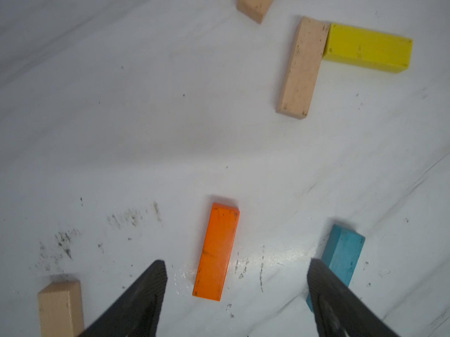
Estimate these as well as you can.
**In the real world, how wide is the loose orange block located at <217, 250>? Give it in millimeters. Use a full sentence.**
Measured across, the loose orange block located at <217, 250> comes to 29 mm.

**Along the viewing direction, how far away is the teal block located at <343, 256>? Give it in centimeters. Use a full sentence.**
The teal block located at <343, 256> lies at roughly 19.7 cm from the camera.

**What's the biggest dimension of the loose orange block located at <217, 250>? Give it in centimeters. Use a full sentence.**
Tip to tip, the loose orange block located at <217, 250> measures about 9.1 cm.

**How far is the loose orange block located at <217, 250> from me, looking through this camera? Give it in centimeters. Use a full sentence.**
From the lens, the loose orange block located at <217, 250> is about 18.9 cm away.

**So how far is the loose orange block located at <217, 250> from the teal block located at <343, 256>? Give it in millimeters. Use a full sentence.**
The segment joining the loose orange block located at <217, 250> and the teal block located at <343, 256> has a length of 130 mm.

